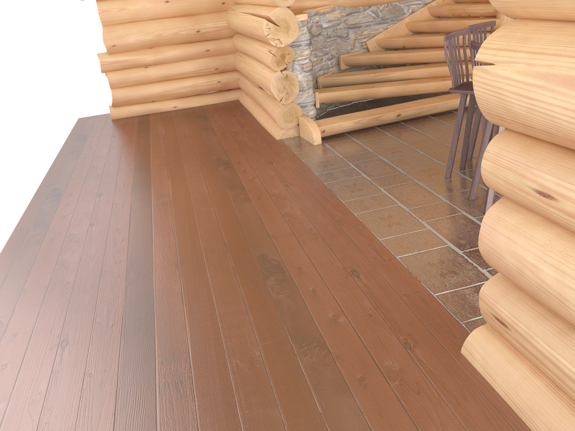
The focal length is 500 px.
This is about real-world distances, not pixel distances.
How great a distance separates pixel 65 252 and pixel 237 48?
5.53 meters

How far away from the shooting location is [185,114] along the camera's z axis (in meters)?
8.68

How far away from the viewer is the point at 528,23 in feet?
6.53

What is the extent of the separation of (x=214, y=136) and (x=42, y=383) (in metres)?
4.84

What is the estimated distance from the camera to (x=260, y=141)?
6.68 metres

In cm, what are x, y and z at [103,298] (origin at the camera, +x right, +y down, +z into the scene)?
(-130, 59, 353)

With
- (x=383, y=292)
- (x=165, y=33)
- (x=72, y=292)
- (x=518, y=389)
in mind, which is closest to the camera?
(x=518, y=389)

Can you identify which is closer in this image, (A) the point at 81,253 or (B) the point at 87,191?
(A) the point at 81,253

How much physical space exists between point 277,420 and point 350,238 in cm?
183

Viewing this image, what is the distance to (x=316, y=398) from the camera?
8.10 feet

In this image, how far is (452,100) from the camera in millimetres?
6749

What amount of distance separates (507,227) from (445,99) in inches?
199

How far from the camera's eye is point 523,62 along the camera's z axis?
186 cm

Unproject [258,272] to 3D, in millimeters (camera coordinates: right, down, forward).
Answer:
(-214, 414, 3616)

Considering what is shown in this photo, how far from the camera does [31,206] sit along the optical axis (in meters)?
5.37

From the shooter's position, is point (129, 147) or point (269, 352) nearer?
point (269, 352)

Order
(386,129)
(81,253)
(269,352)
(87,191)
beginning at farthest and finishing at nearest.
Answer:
(386,129) > (87,191) > (81,253) > (269,352)

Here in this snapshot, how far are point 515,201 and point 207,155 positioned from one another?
4724mm

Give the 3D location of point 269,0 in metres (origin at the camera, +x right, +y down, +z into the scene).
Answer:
(-0.21, -2.59, 6.00)

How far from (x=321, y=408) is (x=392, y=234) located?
1.83 m

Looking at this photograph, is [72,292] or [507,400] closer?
[507,400]

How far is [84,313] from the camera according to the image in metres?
3.37

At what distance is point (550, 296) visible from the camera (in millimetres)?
1967
